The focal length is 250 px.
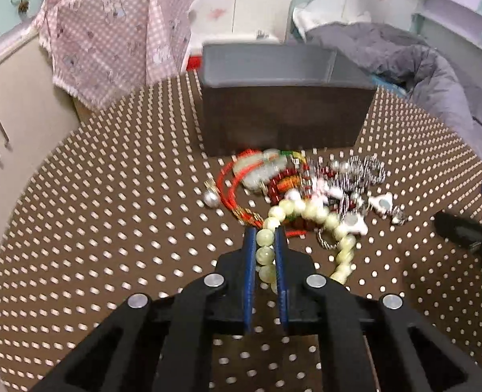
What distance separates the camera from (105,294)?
0.131 m

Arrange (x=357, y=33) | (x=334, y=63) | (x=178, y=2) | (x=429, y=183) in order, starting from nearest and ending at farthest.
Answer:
1. (x=429, y=183)
2. (x=334, y=63)
3. (x=178, y=2)
4. (x=357, y=33)

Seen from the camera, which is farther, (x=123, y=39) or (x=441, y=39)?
(x=441, y=39)

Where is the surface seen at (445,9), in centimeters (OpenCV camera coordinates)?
(149.1, -134.5, 92.6)

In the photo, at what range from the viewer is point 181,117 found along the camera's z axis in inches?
9.50

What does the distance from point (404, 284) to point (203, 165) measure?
181 millimetres

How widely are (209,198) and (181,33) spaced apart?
48.87 inches

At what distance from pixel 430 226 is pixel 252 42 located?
0.786ft

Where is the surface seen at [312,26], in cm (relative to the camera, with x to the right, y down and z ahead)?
(40.9, -100.1, 117.9)

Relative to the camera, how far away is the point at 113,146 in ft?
0.695

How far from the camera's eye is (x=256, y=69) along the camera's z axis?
0.236 meters

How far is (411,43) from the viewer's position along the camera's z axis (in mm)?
1032

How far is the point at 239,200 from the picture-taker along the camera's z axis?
0.180 metres

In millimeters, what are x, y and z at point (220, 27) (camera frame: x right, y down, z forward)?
(-158, -1082, 1335)

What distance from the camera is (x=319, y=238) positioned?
16.1cm

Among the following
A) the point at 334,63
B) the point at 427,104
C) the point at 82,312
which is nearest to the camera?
the point at 82,312

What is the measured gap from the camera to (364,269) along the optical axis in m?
0.146

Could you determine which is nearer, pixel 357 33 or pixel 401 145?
pixel 401 145

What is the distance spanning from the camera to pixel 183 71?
45.08 inches

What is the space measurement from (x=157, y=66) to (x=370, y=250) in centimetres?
85.8

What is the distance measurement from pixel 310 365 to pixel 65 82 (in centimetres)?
111.5

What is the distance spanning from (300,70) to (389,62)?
102.5 centimetres

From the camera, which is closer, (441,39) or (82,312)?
(82,312)
